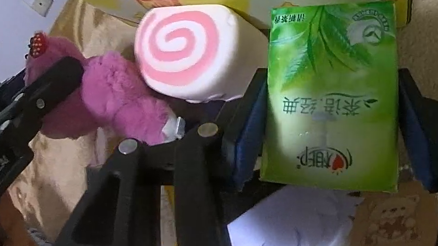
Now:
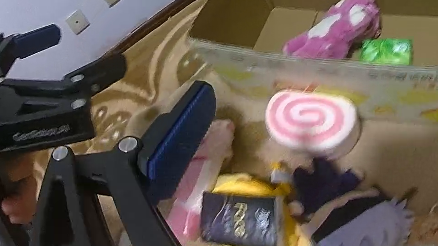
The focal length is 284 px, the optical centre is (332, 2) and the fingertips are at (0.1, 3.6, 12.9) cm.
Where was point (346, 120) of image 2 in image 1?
[222, 42]
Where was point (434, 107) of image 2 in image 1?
out of view
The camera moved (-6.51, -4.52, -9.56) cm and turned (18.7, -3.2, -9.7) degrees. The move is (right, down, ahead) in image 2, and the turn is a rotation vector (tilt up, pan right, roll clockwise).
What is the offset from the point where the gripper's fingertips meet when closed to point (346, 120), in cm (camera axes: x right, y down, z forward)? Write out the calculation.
In image 1: (222, 42)
Lens distortion: small
Corrected for the turn = (222, 42) rotated by (-18.7, 3.2, 9.7) degrees = (217, 122)
Shift in x = 217 - 346 = -129 px
Pixels from centre = 217 - 332 = -115 px
Depth = (focal length × move right - pixels from centre × move ahead) / shift = (284 × (-6.51) - (-115) × (-9.56)) / (-129) = (-1848.84 - 1099.4) / (-129) = -2948.24 / (-129) = 22.9 cm
Right of the camera ≈ 1.2 cm
Down from the camera ≈ 10.2 cm
From the fingertips = (right, down, depth) - fingertips = (1.2, 10.2, 22.9) - (0.1, 3.6, 12.9) = (1.1, 6.6, 10.0) cm
Would closing now pinch that exact spot? no
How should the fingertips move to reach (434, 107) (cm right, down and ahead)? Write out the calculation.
In image 1: out of view, so can't triangulate
Depth ≈ 22.0 cm
Right of the camera ≈ 8.7 cm
Down from the camera ≈ 9.0 cm
From the fingertips = (right, down, depth) - fingertips = (8.7, 9.0, 22.0) - (0.1, 3.6, 12.9) = (8.6, 5.4, 9.1) cm
Would closing now pinch that exact spot? no
